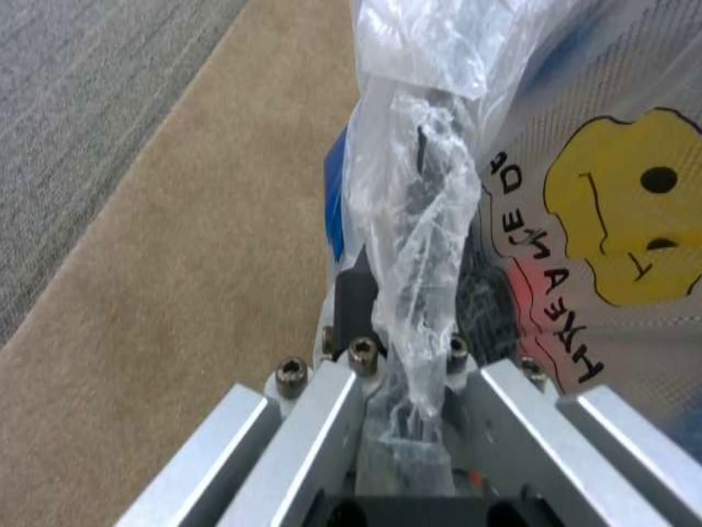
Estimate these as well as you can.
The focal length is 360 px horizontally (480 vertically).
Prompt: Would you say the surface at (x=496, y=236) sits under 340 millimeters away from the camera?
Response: Yes

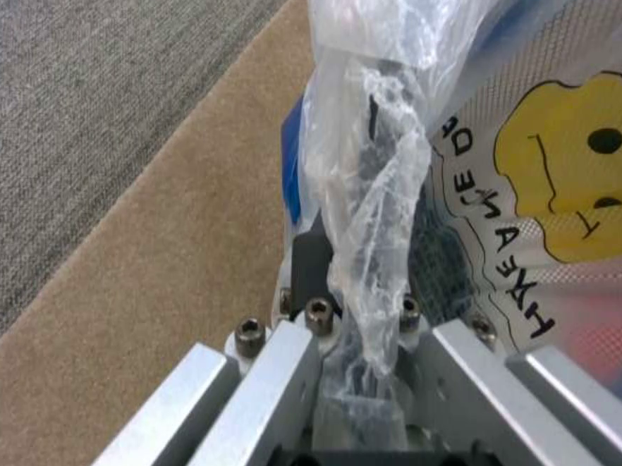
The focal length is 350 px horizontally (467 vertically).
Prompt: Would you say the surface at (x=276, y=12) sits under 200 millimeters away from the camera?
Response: No

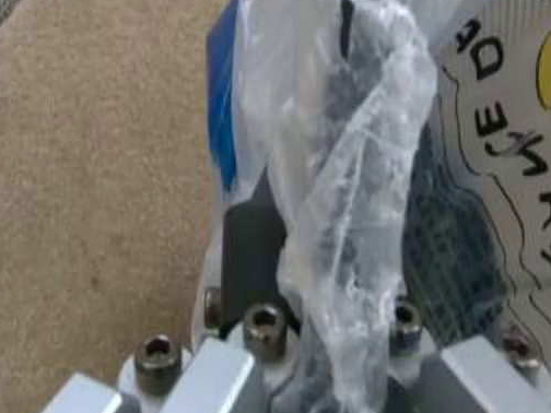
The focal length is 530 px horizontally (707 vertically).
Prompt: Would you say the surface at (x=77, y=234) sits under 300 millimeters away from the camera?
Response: No

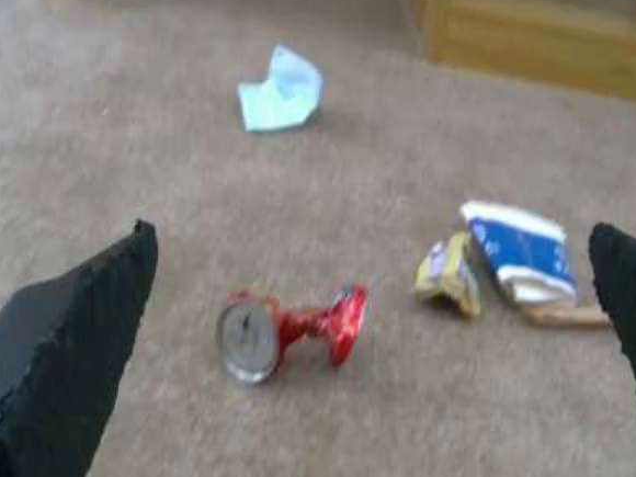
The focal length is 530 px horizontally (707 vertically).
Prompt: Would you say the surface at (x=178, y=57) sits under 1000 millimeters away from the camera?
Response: Yes

